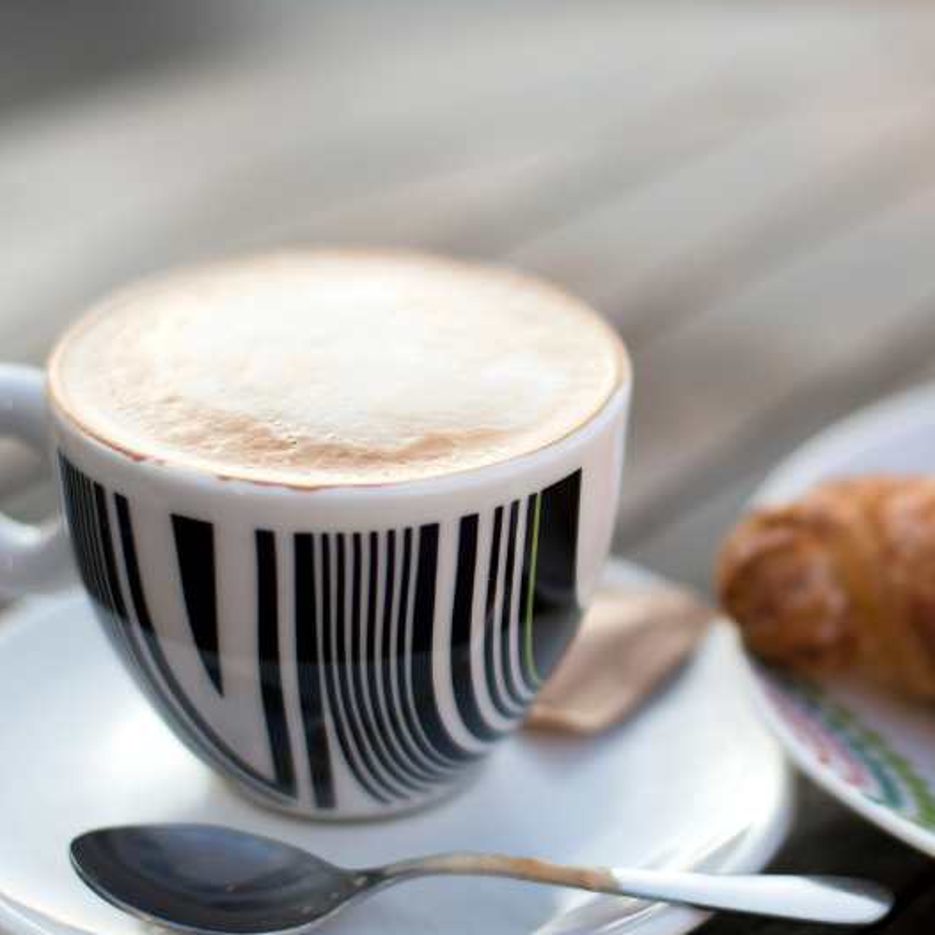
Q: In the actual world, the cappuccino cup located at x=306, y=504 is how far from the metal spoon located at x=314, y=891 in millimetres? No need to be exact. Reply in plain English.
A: Straight-line distance, the cappuccino cup located at x=306, y=504 to the metal spoon located at x=314, y=891: 61 millimetres.
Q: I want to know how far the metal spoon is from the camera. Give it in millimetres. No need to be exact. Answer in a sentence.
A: Seen from the camera, the metal spoon lies at a depth of 478 millimetres.
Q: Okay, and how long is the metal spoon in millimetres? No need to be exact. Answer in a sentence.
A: The true length of the metal spoon, not its pixel size, is 127 millimetres.
